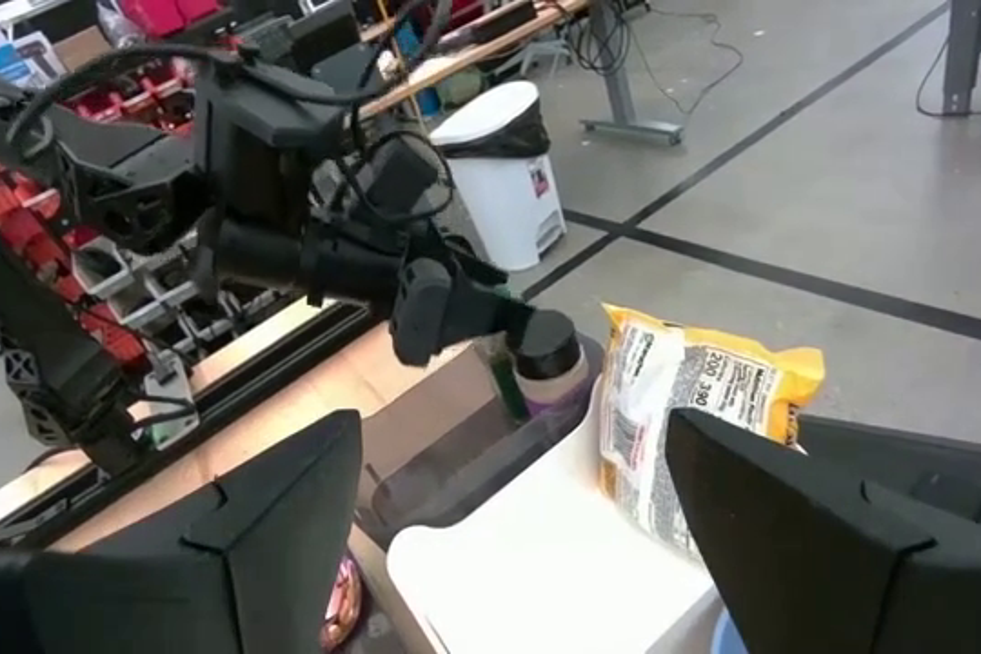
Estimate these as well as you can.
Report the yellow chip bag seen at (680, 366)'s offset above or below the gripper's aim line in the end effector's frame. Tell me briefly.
Move the gripper 6.9 cm down.
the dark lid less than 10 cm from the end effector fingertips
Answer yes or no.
no
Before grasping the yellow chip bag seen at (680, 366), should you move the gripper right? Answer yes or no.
yes
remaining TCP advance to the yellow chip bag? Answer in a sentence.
To be level with the yellow chip bag, the gripper must still advance 18.6 cm.
